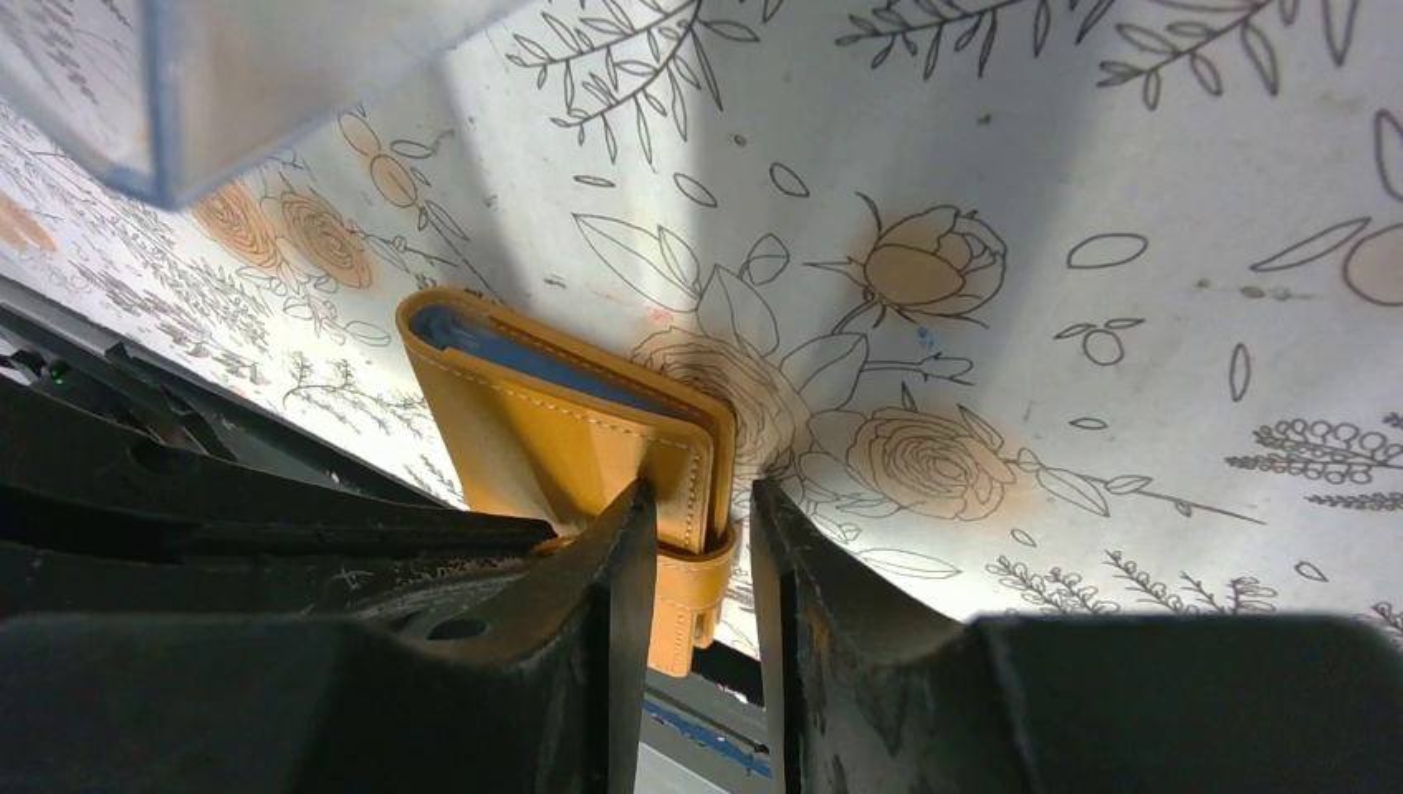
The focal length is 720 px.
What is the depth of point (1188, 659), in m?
0.032
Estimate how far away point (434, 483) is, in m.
0.251
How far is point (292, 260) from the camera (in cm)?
18.7
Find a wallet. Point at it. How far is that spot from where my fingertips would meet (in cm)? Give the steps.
Where the fingertips would meet: at (704, 493), depth ≈ 14.9 cm
Wallet: at (568, 422), depth ≈ 14.2 cm
Forward = object depth - fingertip depth = 14.2 - 14.9 = -0.7 cm
Right of the fingertips ≈ -2.7 cm
Down from the fingertips ≈ -1.5 cm
Total distance = sqrt(forward^2 + right^2 + down^2) = sqrt((-0.7)^2 + (-2.7)^2 + (-1.5)^2) = 3.2 cm
